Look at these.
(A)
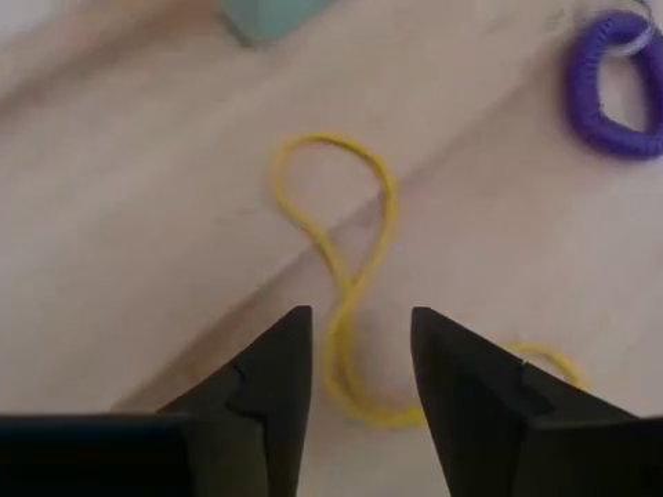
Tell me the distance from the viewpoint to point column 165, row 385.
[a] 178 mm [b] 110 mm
[b] 110 mm
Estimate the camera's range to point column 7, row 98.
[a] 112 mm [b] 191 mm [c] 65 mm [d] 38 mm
[a] 112 mm
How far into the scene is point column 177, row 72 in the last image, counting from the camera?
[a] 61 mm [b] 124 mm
[b] 124 mm
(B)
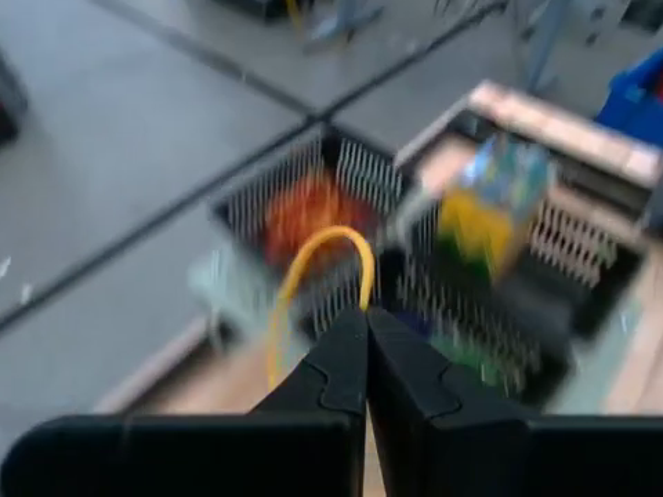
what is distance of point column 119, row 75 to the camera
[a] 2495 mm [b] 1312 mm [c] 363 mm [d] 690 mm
[a] 2495 mm
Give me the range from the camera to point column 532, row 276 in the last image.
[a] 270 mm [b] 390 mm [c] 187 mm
[b] 390 mm
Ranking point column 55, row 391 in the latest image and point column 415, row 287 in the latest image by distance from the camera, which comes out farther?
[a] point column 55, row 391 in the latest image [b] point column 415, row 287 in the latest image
[a] point column 55, row 391 in the latest image
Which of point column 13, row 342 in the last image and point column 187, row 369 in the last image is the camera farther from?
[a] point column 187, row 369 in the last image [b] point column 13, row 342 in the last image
[b] point column 13, row 342 in the last image
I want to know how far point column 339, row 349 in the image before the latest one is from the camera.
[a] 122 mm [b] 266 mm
[a] 122 mm
